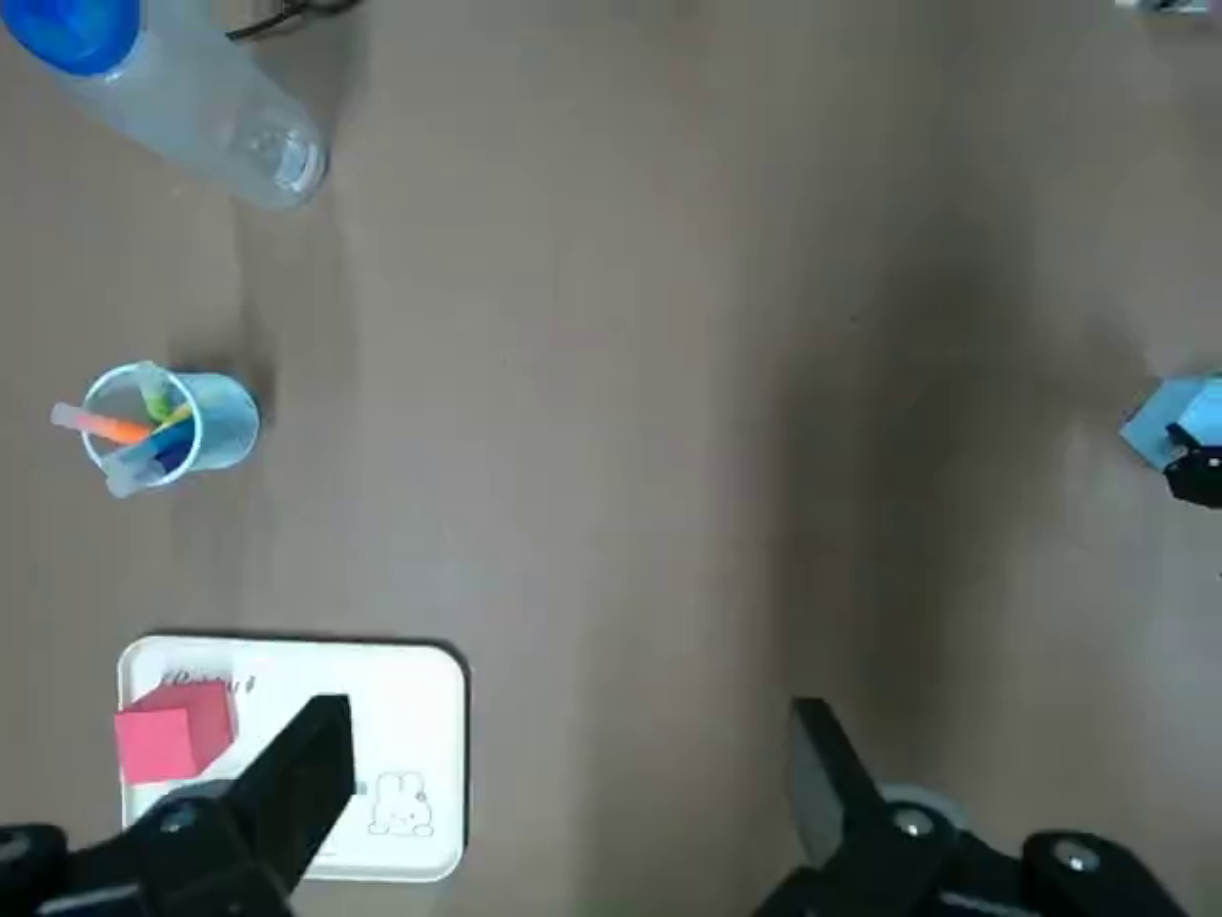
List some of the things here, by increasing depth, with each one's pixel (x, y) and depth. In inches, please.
1. clear plastic bottle: [159, 73]; 15.9 in
2. light blue cup: [226, 415]; 22.9 in
3. pink block: [174, 730]; 23.4 in
4. white rectangular tray: [405, 820]; 26.5 in

